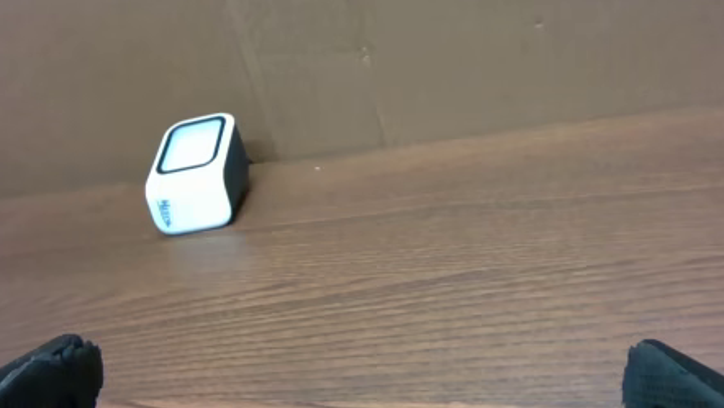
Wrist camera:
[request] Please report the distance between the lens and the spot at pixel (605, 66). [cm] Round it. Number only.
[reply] 56
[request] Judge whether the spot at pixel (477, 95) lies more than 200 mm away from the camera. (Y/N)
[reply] Y
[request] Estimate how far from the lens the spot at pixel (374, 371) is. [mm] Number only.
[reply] 345
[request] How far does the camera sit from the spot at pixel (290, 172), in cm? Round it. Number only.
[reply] 66
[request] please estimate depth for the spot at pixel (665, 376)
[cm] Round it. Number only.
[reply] 8
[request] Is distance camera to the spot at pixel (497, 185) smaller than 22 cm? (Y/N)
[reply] N
